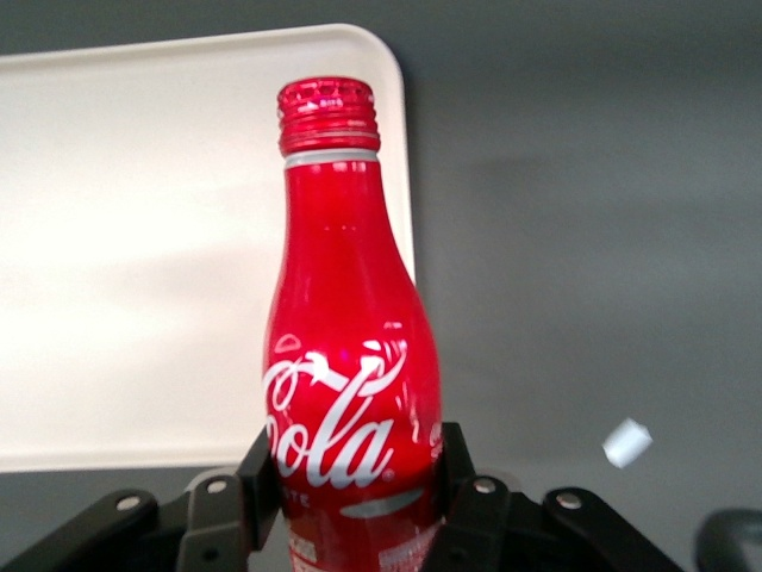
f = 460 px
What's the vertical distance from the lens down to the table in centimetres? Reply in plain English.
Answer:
The camera is at 29.3 cm.
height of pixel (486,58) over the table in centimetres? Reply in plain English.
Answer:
It's 0.0 cm up.
